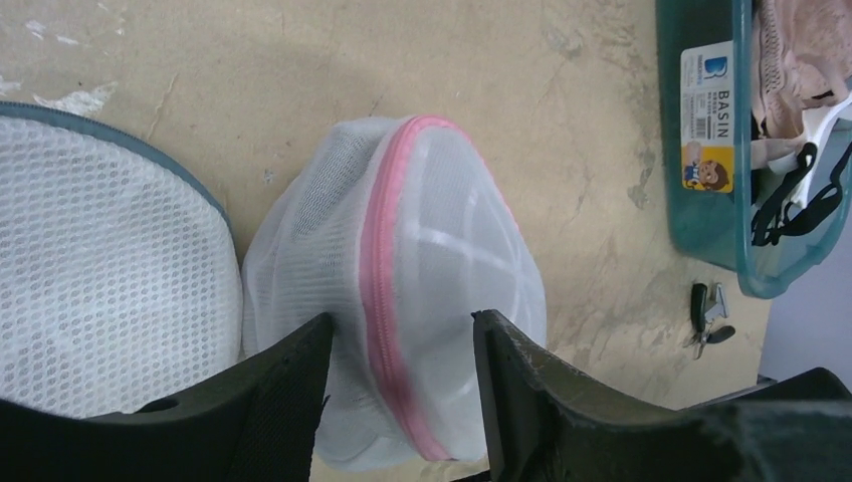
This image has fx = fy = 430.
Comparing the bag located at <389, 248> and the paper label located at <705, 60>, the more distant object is the paper label.
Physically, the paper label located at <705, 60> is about 12.2 centimeters in length.
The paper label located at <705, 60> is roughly 4.3 centimeters across.
